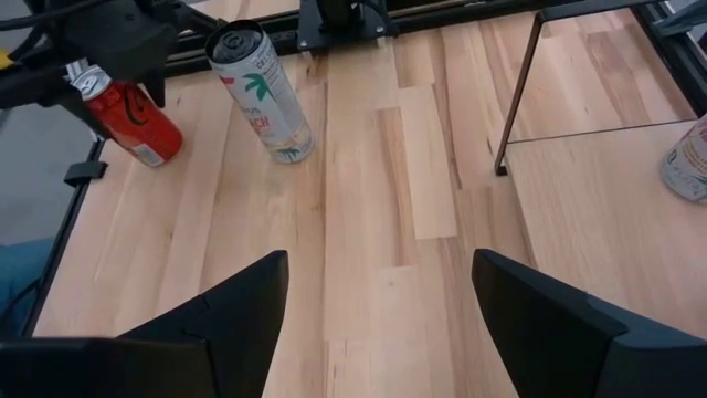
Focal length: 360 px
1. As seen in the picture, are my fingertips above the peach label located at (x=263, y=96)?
no
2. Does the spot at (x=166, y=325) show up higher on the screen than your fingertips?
no
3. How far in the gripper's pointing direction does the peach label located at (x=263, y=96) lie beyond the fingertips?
0.254 metres
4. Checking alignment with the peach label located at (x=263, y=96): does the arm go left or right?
left
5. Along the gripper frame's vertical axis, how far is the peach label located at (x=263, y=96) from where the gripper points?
up by 0.030 metres
